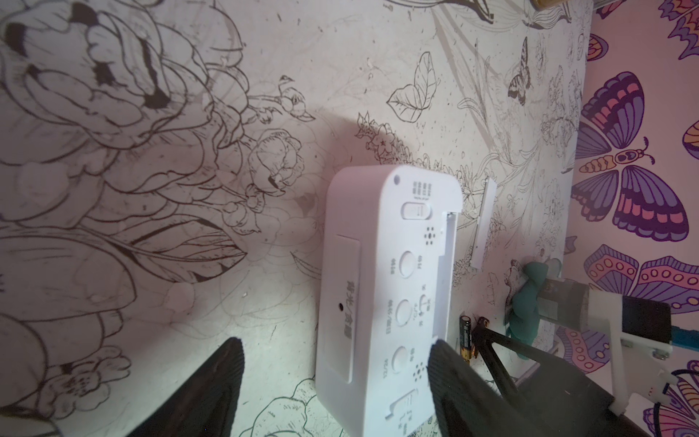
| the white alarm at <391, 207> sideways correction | 2.5 centimeters right |
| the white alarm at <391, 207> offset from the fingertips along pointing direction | 3.8 centimeters |
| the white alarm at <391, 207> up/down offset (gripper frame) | 4.1 centimeters up |
